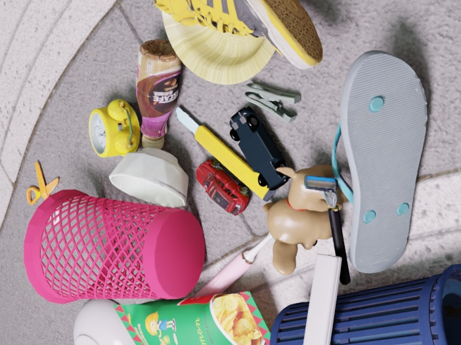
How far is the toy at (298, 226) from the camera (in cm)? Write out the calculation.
Edges: (289, 167), (286, 275)
True span parallel to the image plane ≈ 13.2 cm
Span in the image = √((289 − 286)² + (275 − 167)²) = 108 px
Focal length ≈ 600 px
Depth = focal length × true span ÷ span in the image = 600 × 13.2 ÷ 108 = 73.3 cm
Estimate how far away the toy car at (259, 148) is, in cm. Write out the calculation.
Edges: (237, 111), (282, 185)
True span parallel to the image plane ≈ 11.2 cm
Span in the image = √((282 − 237)² + (185 − 111)²) = 87 px
Depth = focal length × true span ÷ span in the image = 600 × 11.2 ÷ 87 = 77.2 cm
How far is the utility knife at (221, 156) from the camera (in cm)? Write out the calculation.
Edges: (175, 112), (271, 197)
True span parallel to the image plane ≈ 17.7 cm
Span in the image = √((271 − 175)² + (197 − 112)²) = 128 px
Depth = focal length × true span ÷ span in the image = 600 × 17.7 ÷ 128 = 83.0 cm
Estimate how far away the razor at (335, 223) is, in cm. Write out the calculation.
Edges: (308, 175), (348, 283)
True span parallel to the image plane ≈ 13.1 cm
Span in the image = √((348 − 308)² + (283 − 175)²) = 115 px
Depth = focal length × true span ÷ span in the image = 600 × 13.1 ÷ 115 = 68.3 cm
